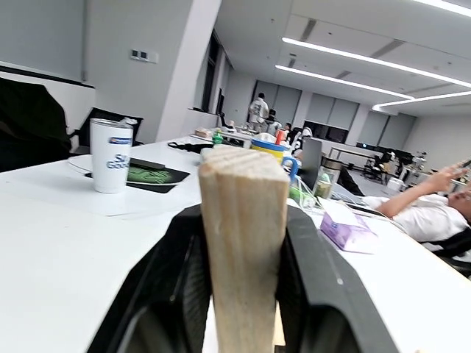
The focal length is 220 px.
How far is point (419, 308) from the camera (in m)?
0.390
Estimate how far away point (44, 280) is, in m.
0.276
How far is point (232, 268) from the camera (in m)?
0.070
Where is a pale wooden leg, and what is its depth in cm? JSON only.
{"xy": [243, 242], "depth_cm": 6.6}
